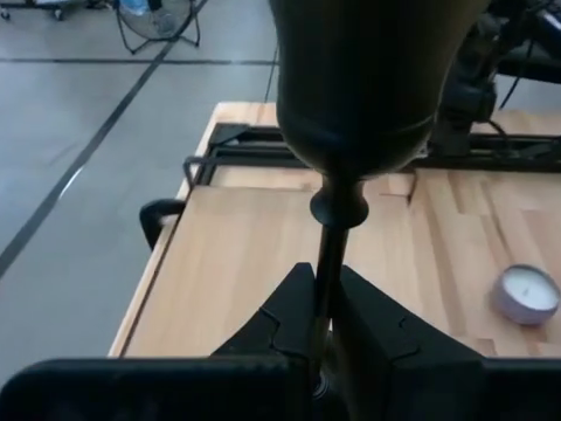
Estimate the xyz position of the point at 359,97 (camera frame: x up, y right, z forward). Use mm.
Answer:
(19, 13, 63)

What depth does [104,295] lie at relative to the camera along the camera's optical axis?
1.438m

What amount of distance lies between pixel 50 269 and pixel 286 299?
1.734m

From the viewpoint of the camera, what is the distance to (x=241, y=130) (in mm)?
647

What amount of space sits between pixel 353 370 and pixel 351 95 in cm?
5.5

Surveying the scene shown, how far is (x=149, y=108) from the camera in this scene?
2375mm

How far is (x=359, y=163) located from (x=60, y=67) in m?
3.378

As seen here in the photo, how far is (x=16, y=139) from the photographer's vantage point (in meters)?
2.186

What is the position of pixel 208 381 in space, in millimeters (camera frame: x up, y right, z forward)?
(-16, -7, 35)

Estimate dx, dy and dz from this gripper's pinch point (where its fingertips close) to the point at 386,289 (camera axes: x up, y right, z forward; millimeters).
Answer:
(-37, 65, 164)

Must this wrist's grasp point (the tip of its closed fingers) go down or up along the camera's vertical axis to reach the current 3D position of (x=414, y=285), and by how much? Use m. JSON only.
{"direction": "down", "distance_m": 0.035}

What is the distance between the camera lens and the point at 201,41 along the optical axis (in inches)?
119.68

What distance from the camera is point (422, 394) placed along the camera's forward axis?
1.92 inches

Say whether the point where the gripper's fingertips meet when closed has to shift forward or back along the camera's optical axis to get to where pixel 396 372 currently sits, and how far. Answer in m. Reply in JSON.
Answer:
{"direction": "back", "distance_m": 0.053}

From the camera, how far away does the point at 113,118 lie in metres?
2.302

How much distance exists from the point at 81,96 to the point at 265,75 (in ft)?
4.036

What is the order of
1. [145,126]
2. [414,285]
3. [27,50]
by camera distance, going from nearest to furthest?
1. [414,285]
2. [145,126]
3. [27,50]

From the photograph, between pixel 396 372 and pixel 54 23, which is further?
pixel 54 23

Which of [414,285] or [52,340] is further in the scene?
[52,340]

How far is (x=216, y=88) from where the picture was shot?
2.512 m

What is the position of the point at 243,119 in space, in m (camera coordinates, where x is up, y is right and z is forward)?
(0.167, -0.068, 0.703)

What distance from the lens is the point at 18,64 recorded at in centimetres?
287.5

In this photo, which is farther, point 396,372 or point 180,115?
point 180,115

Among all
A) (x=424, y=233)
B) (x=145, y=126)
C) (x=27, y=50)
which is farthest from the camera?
(x=27, y=50)

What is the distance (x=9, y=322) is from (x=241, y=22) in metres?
2.872

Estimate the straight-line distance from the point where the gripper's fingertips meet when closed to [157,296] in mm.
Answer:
202

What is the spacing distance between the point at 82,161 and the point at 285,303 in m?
2.221
